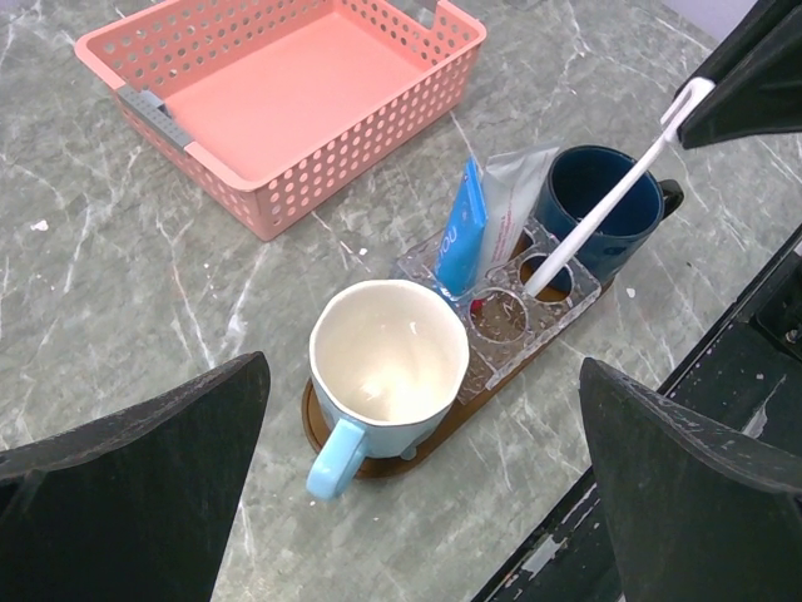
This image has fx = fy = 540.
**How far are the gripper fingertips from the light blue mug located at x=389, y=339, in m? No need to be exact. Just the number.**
0.17

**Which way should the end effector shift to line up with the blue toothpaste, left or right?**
right

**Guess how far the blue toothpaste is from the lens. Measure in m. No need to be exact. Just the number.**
0.31

